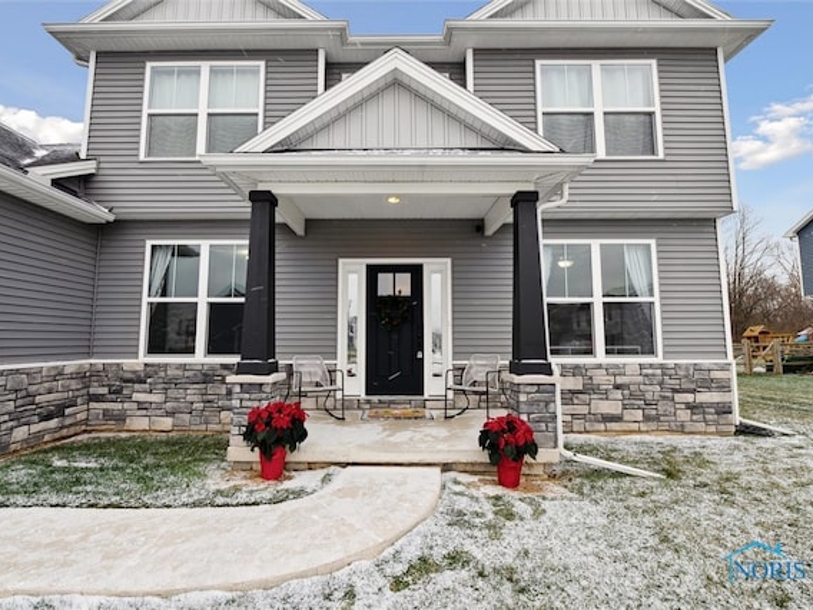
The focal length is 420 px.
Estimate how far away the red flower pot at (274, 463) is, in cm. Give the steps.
Endpoints: (277, 446), (277, 481)
Physical span ≈ 32.5 cm
Apparent span = 481 - 446 = 35 px
Distance from the camera = focal length × physical span / apparent span = 420 × 32.5 / 35 = 390.0 cm
